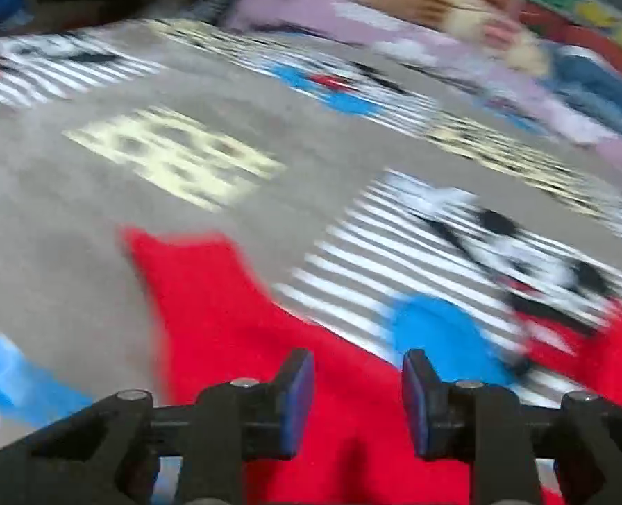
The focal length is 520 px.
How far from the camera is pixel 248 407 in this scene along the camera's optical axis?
99 millimetres

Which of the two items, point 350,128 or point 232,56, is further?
point 232,56

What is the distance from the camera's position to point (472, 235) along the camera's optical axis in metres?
0.437

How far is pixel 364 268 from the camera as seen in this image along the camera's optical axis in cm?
33.3

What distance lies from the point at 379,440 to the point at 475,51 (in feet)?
3.943

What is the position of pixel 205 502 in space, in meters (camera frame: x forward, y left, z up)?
(0.064, 0.015, -0.034)

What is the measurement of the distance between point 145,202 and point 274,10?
111.4 cm

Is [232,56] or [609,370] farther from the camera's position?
[232,56]

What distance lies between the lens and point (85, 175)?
1.060 feet

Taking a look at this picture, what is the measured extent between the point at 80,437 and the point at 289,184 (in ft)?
1.112

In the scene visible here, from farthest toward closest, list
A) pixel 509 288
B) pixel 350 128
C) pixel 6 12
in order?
pixel 6 12
pixel 350 128
pixel 509 288

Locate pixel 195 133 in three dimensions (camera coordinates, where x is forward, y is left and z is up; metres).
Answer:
(0.438, 0.102, 0.103)

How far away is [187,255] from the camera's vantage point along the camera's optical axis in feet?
0.875

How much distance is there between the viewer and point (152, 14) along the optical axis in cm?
152.6

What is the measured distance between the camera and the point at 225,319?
235 mm

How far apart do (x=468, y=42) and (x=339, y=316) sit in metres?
1.129

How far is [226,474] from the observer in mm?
70

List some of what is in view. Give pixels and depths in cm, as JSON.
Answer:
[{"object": "grey cartoon-print blanket", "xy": [46, 211], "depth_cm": 27.5}, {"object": "red knitted garment", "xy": [234, 322], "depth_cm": 23.3}]
